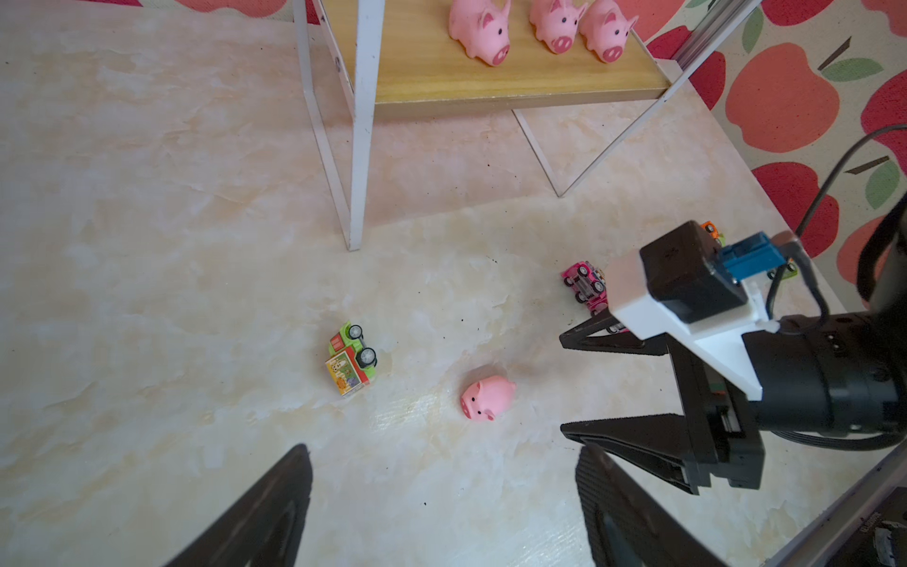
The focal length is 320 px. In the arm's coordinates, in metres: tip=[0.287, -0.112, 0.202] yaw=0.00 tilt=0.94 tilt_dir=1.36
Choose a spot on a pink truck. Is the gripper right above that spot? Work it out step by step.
Pink truck: pixel (584, 284)
Where the gripper would land: (384, 446)
Error right in the image ≈ 0.210 m
Error up in the image ≈ 0.152 m
Image right, in the arm's axes = (cos(yaw), sin(yaw)) = (cos(0.00), sin(0.00)) = (1.000, 0.000)
Image up, in the arm's axes = (-sin(yaw), cos(yaw)) = (0.000, 1.000)
Move = error right * image right + error up * image up = 0.210 * (1.000, 0.000) + 0.152 * (0.000, 1.000) = (0.210, 0.152) m
New position = tip + move = (0.287, -0.112) + (0.210, 0.152) = (0.497, 0.040) m
Distance to move = sqrt(0.210^2 + 0.152^2) = 0.259 m
Lined up (within 0.02 m)? 0.259 >= 0.02, so no
